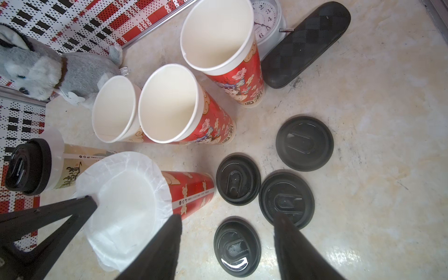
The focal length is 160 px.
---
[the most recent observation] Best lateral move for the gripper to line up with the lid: right.
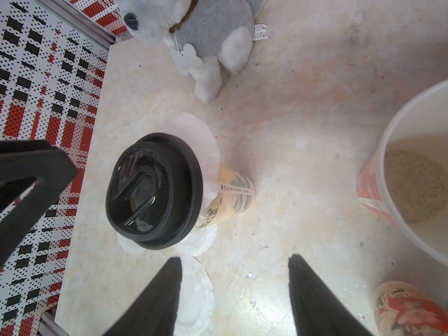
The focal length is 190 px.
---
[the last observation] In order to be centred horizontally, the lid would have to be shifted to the right.
